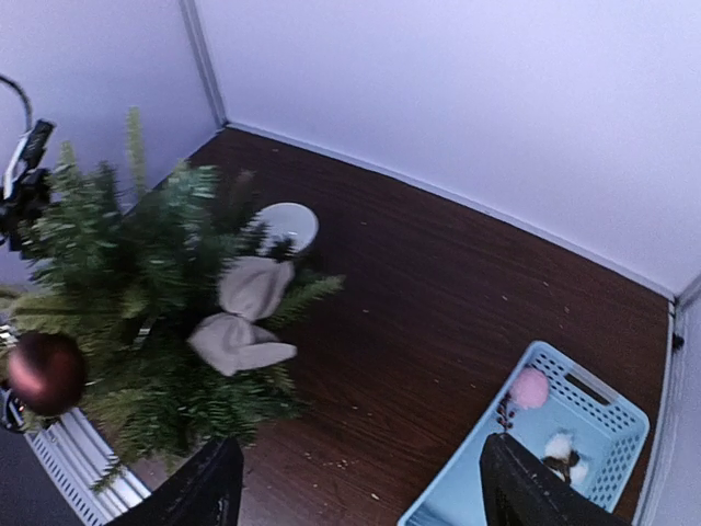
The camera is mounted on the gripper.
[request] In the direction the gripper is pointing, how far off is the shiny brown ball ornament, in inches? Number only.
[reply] 1.5
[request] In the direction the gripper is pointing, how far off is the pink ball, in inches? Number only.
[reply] 10.5
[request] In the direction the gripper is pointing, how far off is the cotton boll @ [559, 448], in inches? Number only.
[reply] 8.0
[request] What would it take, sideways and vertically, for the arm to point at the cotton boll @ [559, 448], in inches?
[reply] right by 10.5, down by 11.8
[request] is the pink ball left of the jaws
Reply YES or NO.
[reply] NO
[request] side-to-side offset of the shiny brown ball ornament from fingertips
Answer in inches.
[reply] left by 6.0
